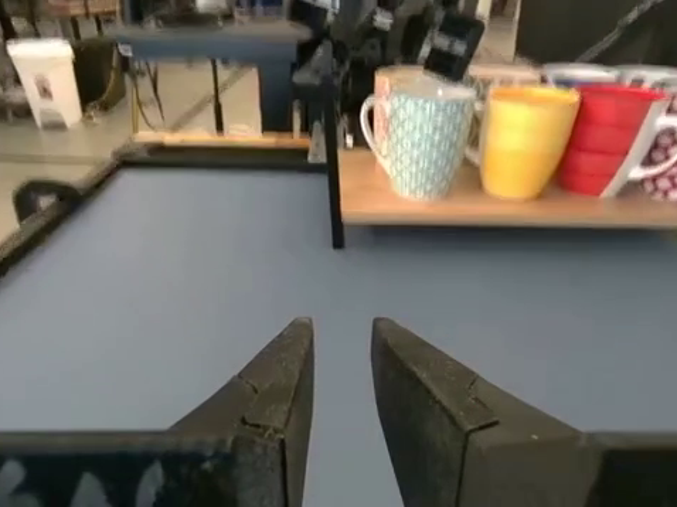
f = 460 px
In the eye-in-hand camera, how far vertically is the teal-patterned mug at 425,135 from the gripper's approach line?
Jog 0.015 m up.
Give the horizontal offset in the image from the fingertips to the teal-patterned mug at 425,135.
It comes to 0.108 m right.
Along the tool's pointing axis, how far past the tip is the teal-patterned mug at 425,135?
Estimated 0.357 m.
